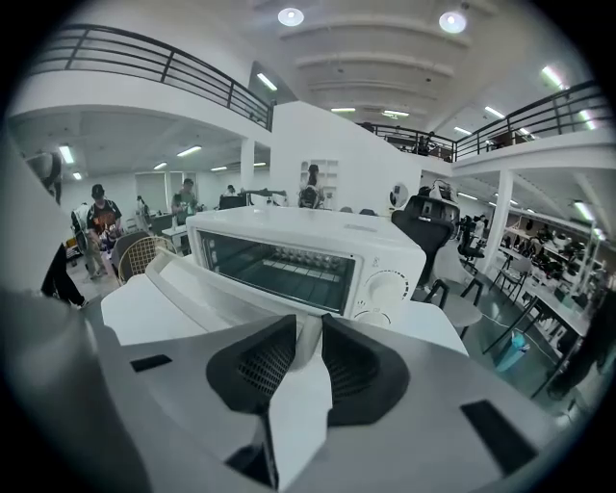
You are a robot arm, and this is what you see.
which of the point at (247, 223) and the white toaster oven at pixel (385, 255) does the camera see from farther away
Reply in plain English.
The point at (247, 223) lies farther out.
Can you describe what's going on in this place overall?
A gripper with black fingers is working at a white toaster oven in a large, bright indoor space. Behind it are chairs, tables and several people, some of them standing. An upper level with dark railings runs around the room under ceiling lights.
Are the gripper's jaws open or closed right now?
Nearly closed, with a narrow gap
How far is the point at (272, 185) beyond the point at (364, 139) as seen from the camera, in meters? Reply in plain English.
0.76 m.
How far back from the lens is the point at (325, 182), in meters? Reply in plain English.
The point at (325, 182) sits about 3.35 m away.
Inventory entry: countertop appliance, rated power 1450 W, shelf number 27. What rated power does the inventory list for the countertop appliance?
1450 W
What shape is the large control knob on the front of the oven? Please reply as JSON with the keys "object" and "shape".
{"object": "control knob", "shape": "round"}
